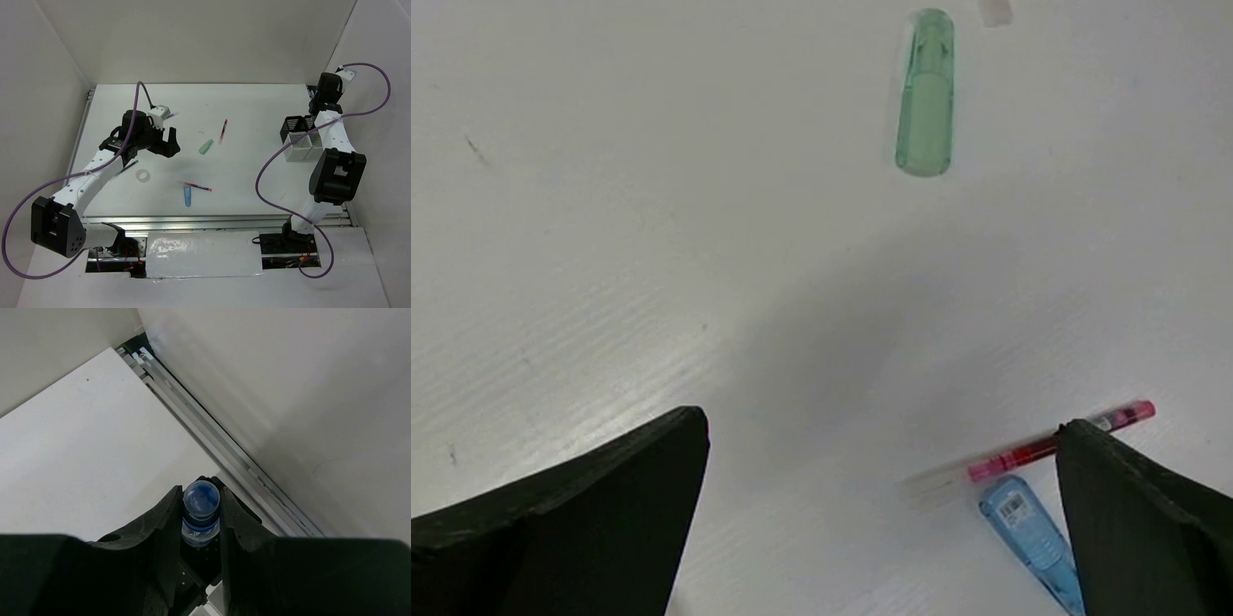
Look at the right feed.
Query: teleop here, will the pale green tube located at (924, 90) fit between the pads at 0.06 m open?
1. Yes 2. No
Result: 1
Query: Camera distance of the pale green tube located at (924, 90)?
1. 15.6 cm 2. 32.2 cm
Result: 2
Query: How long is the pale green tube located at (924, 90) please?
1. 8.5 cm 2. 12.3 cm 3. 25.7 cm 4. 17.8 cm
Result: 1
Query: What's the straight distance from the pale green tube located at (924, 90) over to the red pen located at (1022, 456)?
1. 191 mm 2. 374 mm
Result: 1
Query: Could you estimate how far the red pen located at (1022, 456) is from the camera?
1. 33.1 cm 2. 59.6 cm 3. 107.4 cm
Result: 1
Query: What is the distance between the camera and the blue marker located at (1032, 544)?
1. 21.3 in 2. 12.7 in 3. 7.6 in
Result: 2
